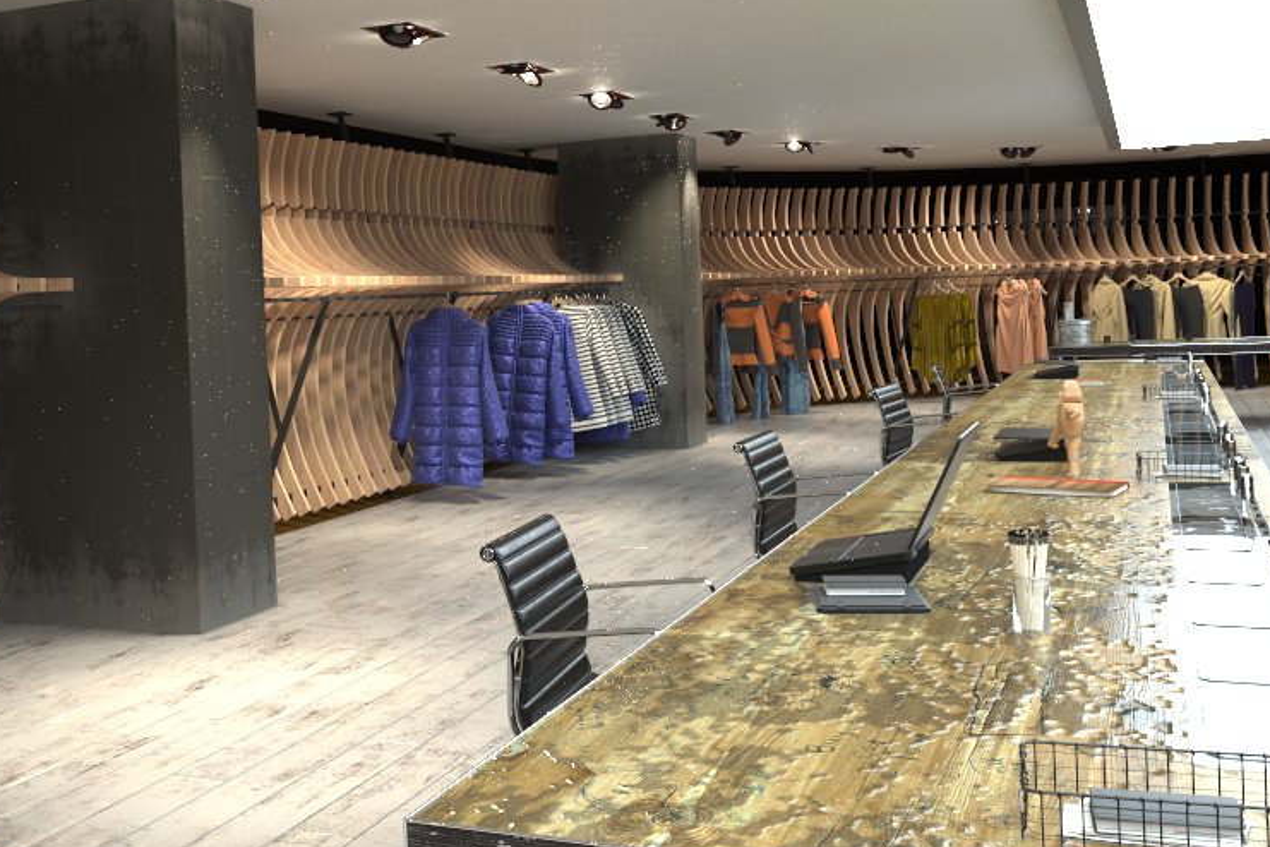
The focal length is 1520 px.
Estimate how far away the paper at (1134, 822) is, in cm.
174.2
